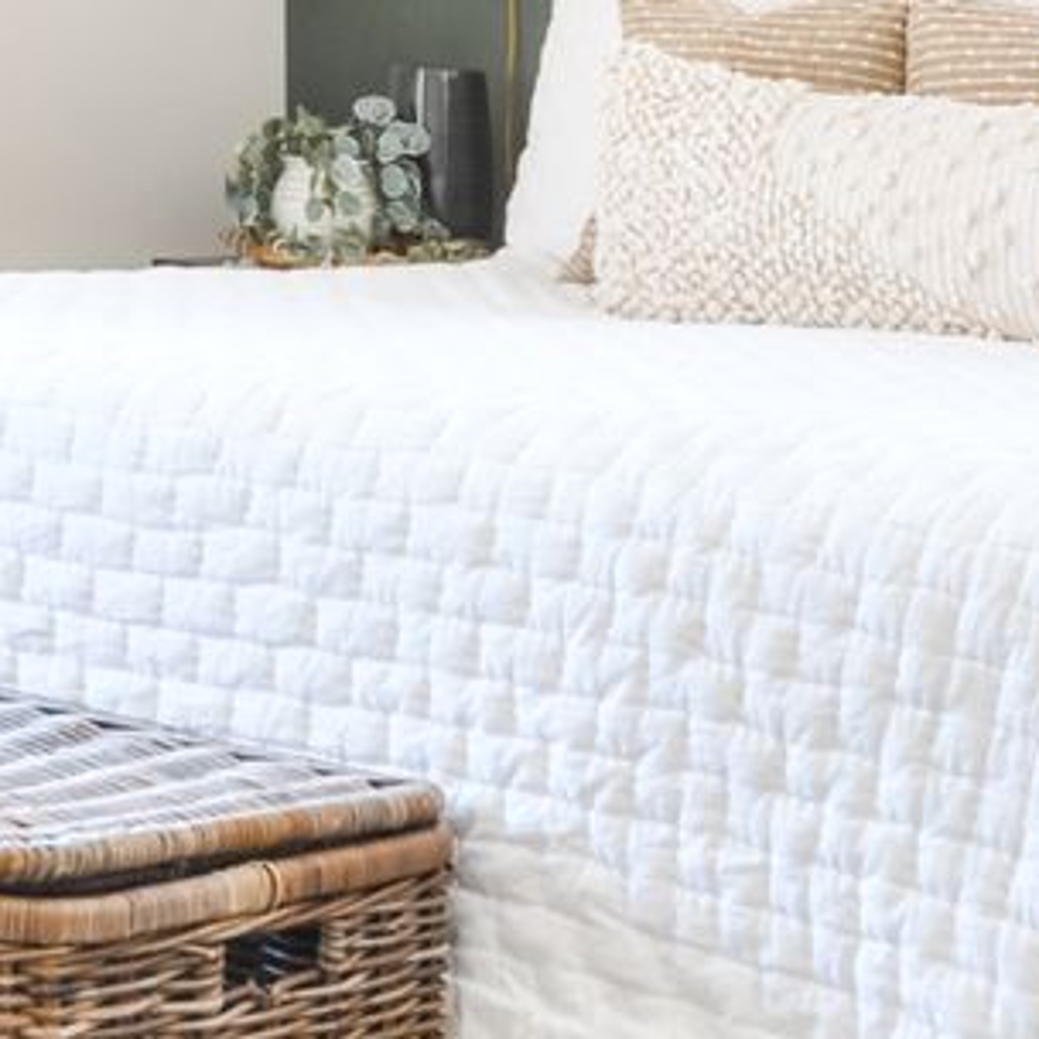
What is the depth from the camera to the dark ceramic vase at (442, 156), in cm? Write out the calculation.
Edge pixels: (441, 66), (458, 244)
True size parallel to the image plane ≈ 28.7 cm
Size in pixels = √((458 - 441)² + (244 - 66)²) = 179 px
Focal length ≈ 3250 px
Depth = focal length · true size / size in pixels = 3250 · 28.7 / 179 = 521.1 cm
